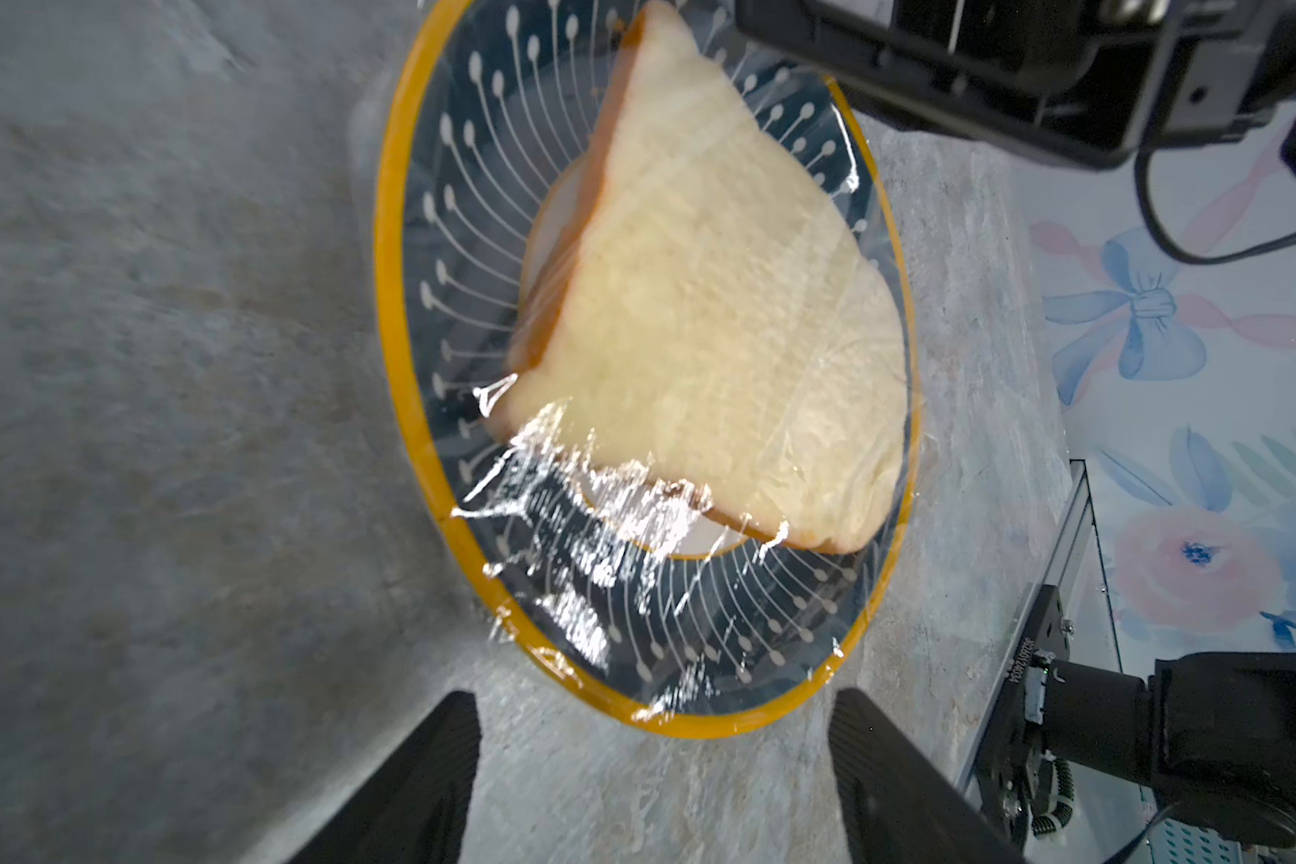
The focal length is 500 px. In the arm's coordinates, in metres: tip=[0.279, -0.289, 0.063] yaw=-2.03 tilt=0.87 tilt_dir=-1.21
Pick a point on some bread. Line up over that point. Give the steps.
Bread: pixel (726, 316)
Where the gripper would land: (613, 683)
Offset right in the image ≈ 0.026 m
Offset up in the image ≈ 0.078 m
Image right, in the arm's axes = (cos(yaw), sin(yaw)) = (cos(-2.03), sin(-2.03)) = (-0.443, -0.896)
Image up, in the arm's axes = (-sin(yaw), cos(yaw)) = (0.896, -0.443)
Move = offset right × image right + offset up × image up = 0.026 × (-0.443, -0.896) + 0.078 × (0.896, -0.443) = (0.058, -0.058) m
Target = tip + move = (0.279, -0.289) + (0.058, -0.058) = (0.337, -0.347) m
Distance to move = √(0.058² + (-0.058)²) = 0.082 m
Lined up to begin with (within 0.02 m)? 0.082 ≥ 0.02, so no
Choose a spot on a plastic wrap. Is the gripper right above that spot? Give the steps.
Plastic wrap: pixel (573, 510)
Where the gripper would land: (613, 683)
Offset right in the image ≈ -0.010 m
Offset up in the image ≈ 0.034 m
Image right, in the arm's axes = (cos(yaw), sin(yaw)) = (cos(-2.03), sin(-2.03)) = (-0.443, -0.896)
Image up, in the arm's axes = (-sin(yaw), cos(yaw)) = (0.896, -0.443)
Move = offset right × image right + offset up × image up = -0.010 × (-0.443, -0.896) + 0.034 × (0.896, -0.443) = (0.035, -0.006) m
Target = tip + move = (0.279, -0.289) + (0.035, -0.006) = (0.314, -0.295) m
Distance to move = √(0.035² + (-0.006)²) = 0.036 m
Lined up (within 0.02 m)? 0.036 ≥ 0.02, so no
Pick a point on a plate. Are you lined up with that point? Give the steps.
Plate: pixel (382, 263)
Where the gripper would land: (613, 683)
Offset right in the image ≈ -0.048 m
Offset up in the image ≈ 0.073 m
Image right, in the arm's axes = (cos(yaw), sin(yaw)) = (cos(-2.03), sin(-2.03)) = (-0.443, -0.896)
Image up, in the arm's axes = (-sin(yaw), cos(yaw)) = (0.896, -0.443)
Move = offset right × image right + offset up × image up = -0.048 × (-0.443, -0.896) + 0.073 × (0.896, -0.443) = (0.087, 0.011) m
Target = tip + move = (0.279, -0.289) + (0.087, 0.011) = (0.366, -0.278) m
Distance to move = √(0.087² + 0.011²) = 0.088 m
Lined up (within 0.02 m)? 0.088 ≥ 0.02, so no
